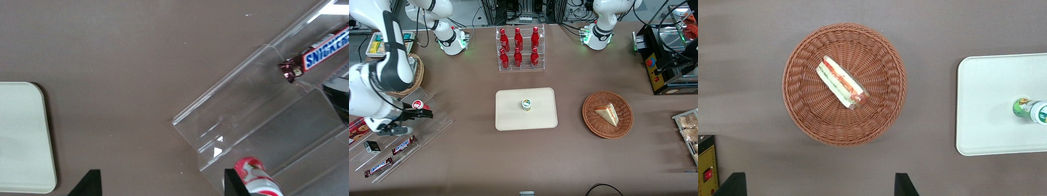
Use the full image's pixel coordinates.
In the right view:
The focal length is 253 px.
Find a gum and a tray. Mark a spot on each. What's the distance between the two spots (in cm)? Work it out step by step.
Gum: pixel (1029, 110), depth ≈ 57.9 cm
Tray: pixel (995, 93), depth ≈ 63.1 cm
Offset across the image ≈ 6.2 cm
Depth offset = 63.1 − 57.9 = 5.2 cm
Straight-line distance = √(offset across the image² + depth offset²) = √(6.2² + 5.2²) = 8.1 cm
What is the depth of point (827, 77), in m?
0.567
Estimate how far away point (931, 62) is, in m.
0.619
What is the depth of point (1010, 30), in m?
0.609
